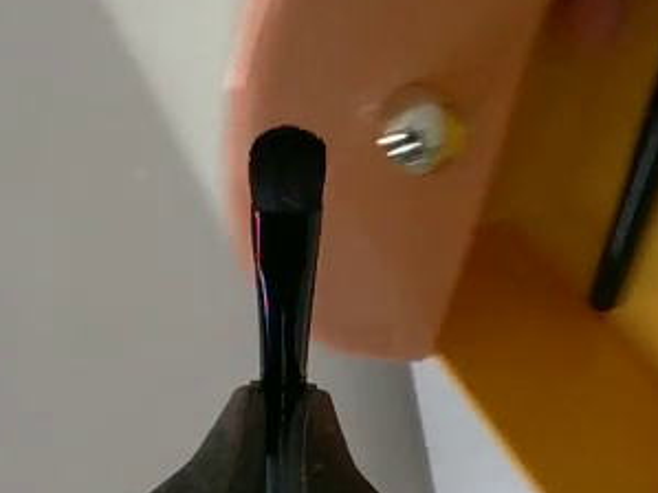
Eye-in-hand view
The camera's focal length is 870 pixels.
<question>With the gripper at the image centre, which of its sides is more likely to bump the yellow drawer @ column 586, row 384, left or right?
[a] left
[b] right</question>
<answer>[b]</answer>
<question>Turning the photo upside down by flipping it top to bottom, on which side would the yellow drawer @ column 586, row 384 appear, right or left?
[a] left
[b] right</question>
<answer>[b]</answer>
